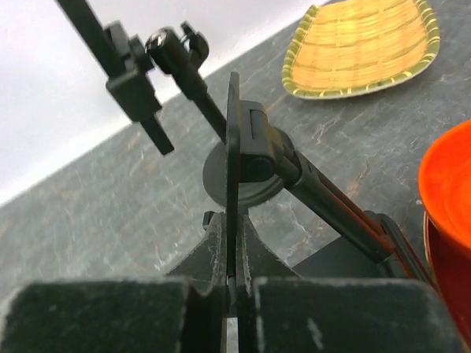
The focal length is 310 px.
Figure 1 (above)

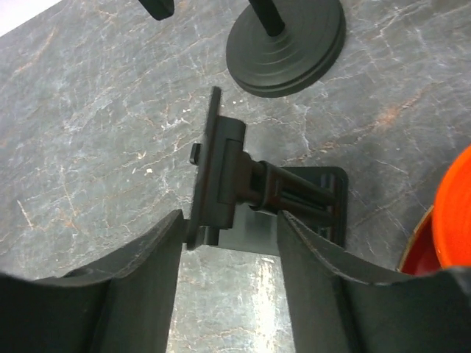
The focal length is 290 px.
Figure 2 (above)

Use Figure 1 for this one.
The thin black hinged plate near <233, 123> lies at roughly 10.3 centimeters from the camera.
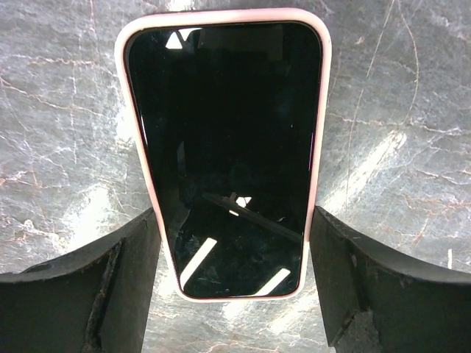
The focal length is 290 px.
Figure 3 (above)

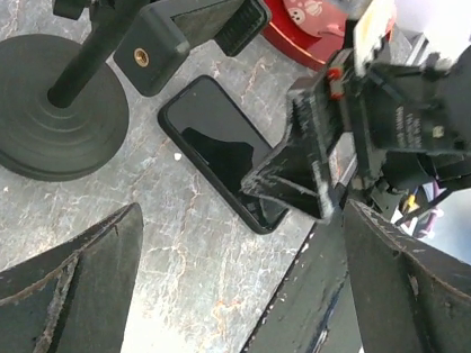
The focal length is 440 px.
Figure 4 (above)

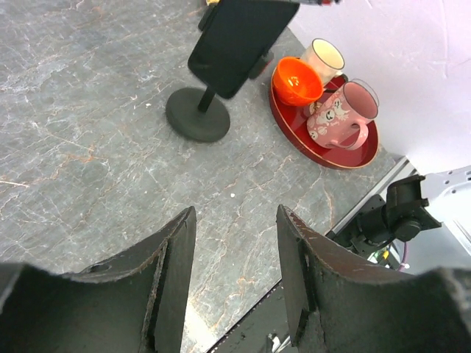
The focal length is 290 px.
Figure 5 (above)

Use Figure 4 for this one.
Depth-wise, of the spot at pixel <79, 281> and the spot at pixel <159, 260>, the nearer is the spot at pixel <79, 281>.
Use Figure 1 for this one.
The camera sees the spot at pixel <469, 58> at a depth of 31.7 centimeters.
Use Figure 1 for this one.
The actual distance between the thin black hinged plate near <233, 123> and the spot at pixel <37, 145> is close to 57.1 centimeters.
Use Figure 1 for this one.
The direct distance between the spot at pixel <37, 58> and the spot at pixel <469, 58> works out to 56.8 centimeters.
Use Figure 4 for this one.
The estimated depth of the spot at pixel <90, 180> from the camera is 33.3 centimeters.
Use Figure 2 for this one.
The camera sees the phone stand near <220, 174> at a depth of 13.1 centimeters.
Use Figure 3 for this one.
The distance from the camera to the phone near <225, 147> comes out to 11.8 centimeters.
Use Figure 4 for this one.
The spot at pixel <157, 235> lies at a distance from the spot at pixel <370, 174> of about 17.0 centimeters.
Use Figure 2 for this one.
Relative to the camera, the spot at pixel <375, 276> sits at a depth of 6.7 centimeters.
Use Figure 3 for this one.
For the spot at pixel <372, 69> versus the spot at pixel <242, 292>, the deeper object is the spot at pixel <242, 292>.
